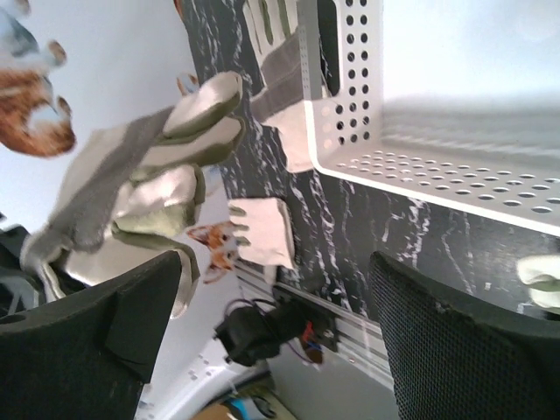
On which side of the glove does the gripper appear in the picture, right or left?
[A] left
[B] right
B
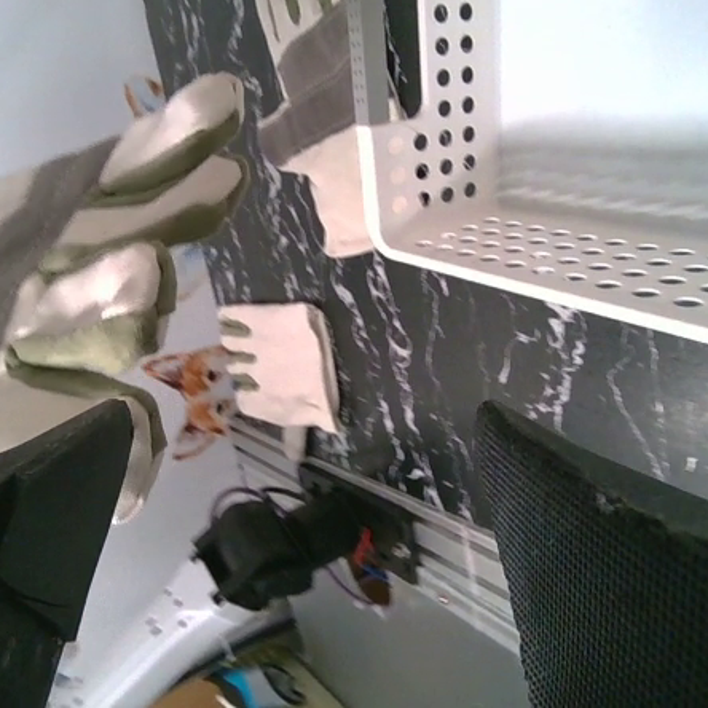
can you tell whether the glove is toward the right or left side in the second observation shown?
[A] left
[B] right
A
